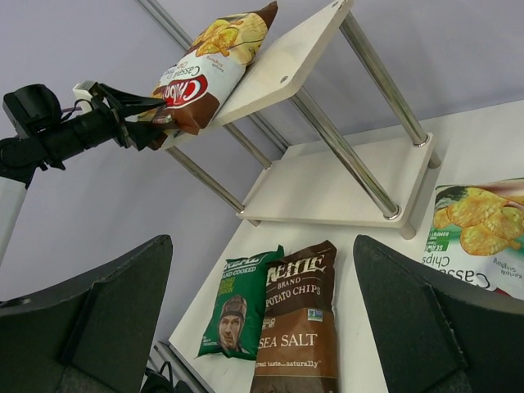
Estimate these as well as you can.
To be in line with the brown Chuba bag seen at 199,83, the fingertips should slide 0.10 meters to the left.
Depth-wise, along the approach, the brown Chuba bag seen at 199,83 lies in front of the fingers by 0.39 meters.
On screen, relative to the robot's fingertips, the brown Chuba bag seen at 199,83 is higher.
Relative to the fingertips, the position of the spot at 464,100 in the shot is higher.
